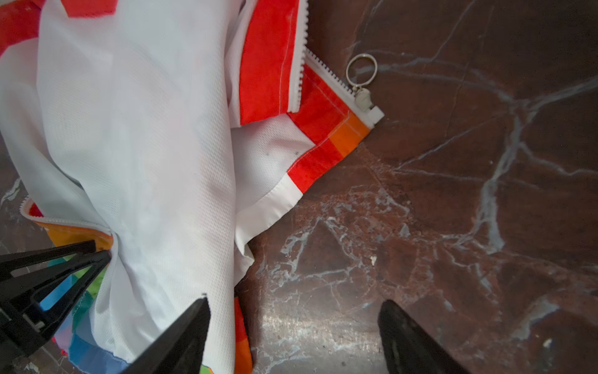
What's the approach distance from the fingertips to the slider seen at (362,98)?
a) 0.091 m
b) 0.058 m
a
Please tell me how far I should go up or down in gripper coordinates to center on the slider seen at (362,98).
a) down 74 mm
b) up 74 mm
b
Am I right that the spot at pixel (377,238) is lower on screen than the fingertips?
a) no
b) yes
a
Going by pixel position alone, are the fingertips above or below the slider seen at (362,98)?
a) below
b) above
a
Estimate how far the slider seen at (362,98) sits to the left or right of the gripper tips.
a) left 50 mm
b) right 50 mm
b
